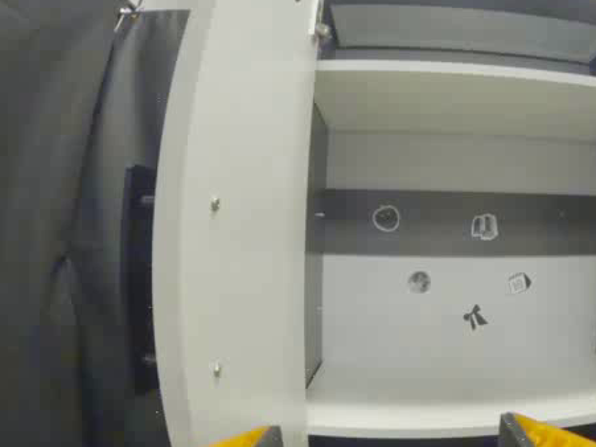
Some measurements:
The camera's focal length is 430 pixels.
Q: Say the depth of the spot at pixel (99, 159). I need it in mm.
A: The spot at pixel (99, 159) is at a depth of 1194mm.
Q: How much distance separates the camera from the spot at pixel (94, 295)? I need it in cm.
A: The camera is separated from the spot at pixel (94, 295) by 108.8cm.
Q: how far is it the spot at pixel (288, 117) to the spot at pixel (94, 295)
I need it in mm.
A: The real-world distance between the spot at pixel (288, 117) and the spot at pixel (94, 295) is approximately 972mm.
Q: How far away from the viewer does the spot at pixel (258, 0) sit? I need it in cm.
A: The spot at pixel (258, 0) lies at roughly 26.9cm from the camera.
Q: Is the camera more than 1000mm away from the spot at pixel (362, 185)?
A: no
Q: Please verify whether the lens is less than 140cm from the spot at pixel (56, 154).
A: yes
